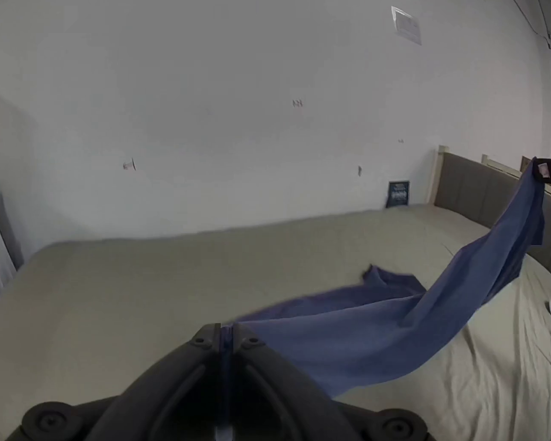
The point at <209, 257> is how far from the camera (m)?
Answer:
0.703 meters
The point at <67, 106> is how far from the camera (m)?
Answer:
0.565 meters
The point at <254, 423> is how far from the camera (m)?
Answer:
0.069 meters
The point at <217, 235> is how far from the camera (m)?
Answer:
0.833 meters
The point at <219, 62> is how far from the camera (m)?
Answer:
0.717 meters
